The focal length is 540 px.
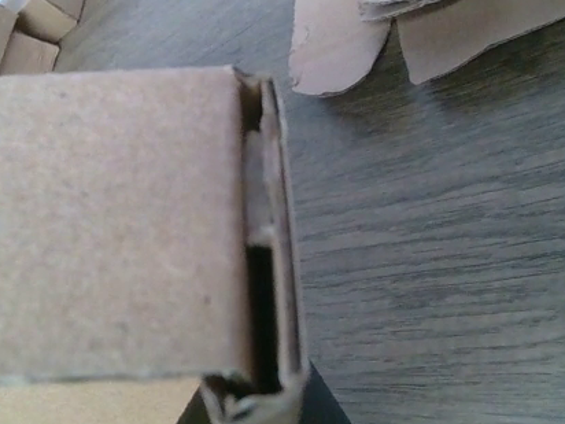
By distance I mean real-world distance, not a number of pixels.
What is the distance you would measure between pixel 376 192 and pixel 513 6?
87mm

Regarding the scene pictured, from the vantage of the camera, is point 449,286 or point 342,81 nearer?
point 449,286

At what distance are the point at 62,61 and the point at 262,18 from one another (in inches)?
13.19

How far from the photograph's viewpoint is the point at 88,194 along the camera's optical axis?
2.43 inches

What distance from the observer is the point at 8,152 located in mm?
65

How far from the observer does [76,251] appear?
5.8cm

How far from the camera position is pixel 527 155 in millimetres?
190

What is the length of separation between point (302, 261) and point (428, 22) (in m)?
0.116

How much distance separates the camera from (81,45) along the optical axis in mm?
545

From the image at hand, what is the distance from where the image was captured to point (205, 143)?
66 millimetres

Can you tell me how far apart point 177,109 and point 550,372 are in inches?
5.74

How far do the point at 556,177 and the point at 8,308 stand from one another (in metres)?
0.175

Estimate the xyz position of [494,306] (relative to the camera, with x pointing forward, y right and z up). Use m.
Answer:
(0.181, 0.070, -0.031)

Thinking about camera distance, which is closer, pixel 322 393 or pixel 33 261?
pixel 33 261

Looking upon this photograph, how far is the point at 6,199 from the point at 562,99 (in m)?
0.186

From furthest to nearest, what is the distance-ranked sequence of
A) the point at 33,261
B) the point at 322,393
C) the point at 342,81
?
the point at 342,81 > the point at 322,393 > the point at 33,261

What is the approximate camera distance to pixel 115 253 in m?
0.058

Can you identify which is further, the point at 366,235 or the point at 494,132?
the point at 366,235

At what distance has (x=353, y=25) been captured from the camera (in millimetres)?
266

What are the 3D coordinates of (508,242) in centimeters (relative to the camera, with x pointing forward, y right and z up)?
(18.5, 7.6, -1.0)

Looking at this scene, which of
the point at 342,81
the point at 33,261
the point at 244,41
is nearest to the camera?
the point at 33,261

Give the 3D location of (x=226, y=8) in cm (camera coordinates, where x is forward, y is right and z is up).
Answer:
(36.7, -3.9, 14.2)

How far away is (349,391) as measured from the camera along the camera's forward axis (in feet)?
0.674
